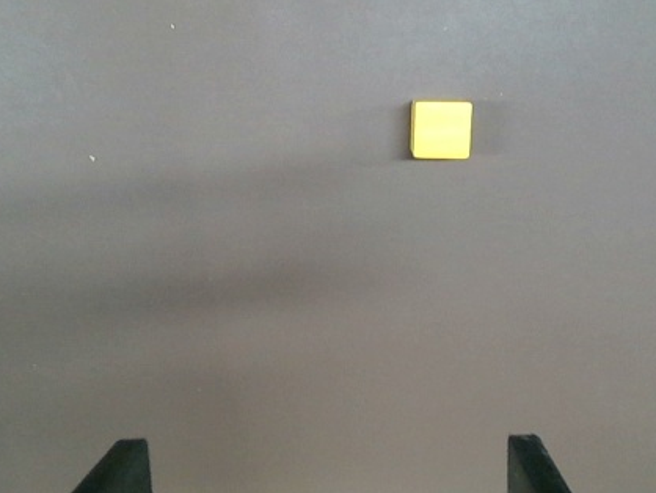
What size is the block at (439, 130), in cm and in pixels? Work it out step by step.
True span ≈ 5.4 cm
Edge pixels: (410, 130), (471, 130)
Apparent span = 471 - 410 = 61 px
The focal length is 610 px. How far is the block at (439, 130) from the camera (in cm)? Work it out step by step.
Depth = focal length × true span / apparent span = 610 × 5.4 / 61 = 54.0 cm
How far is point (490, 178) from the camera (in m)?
0.593
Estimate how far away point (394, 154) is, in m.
0.589
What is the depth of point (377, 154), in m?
0.589
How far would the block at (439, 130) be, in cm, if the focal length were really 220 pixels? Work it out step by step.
Depth = focal length × true span / apparent span = 220 × 5.4 / 61 = 19.5 cm
